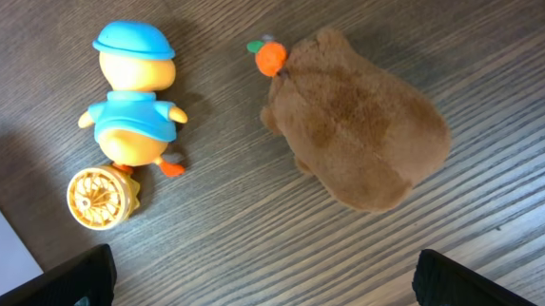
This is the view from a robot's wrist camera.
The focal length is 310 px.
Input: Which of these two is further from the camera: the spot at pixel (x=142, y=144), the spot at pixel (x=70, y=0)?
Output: the spot at pixel (x=70, y=0)
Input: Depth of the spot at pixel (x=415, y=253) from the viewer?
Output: 23.8 cm
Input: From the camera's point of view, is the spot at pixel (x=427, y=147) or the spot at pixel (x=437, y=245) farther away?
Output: the spot at pixel (x=437, y=245)
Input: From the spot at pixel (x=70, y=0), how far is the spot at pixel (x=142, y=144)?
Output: 15.2 cm
